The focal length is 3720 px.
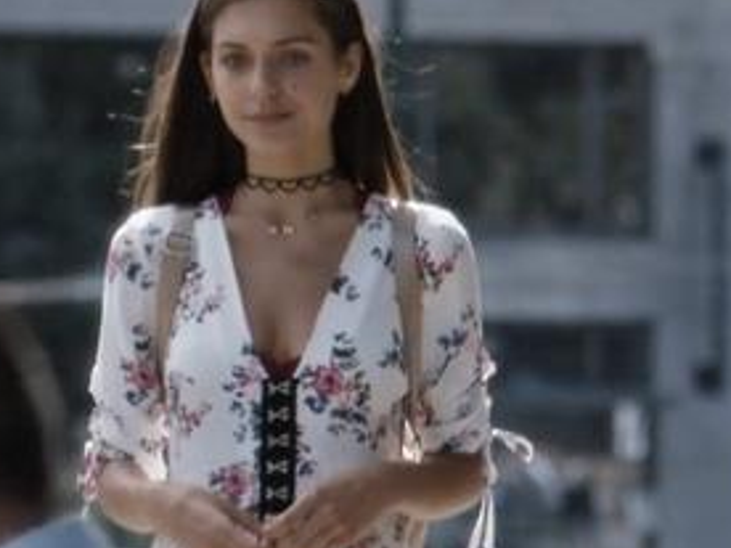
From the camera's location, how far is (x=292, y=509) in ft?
15.4

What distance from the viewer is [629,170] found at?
146ft

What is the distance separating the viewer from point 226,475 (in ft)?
15.9

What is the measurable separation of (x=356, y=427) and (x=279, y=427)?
10 centimetres

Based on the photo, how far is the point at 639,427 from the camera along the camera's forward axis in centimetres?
4367

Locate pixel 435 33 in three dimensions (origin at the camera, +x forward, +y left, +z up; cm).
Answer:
(4339, -82, 280)

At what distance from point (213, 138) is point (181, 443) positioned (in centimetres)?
44

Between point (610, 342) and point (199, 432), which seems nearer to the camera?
point (199, 432)

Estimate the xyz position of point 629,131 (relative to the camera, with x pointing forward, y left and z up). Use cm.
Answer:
(4432, -314, 170)

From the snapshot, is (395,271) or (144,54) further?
(144,54)

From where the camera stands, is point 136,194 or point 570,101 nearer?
point 136,194

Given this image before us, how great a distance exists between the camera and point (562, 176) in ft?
145

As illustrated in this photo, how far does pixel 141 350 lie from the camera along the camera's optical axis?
501 cm

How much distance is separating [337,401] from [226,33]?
50cm

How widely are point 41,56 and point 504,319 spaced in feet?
20.4

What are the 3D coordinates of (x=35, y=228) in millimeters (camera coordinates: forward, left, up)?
(41987, 3685, 500)

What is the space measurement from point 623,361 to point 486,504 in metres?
39.2

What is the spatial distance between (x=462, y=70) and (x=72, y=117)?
4.60 m

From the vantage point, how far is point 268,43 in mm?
4862

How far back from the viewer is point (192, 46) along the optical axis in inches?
198

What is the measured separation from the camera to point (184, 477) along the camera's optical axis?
16.0ft
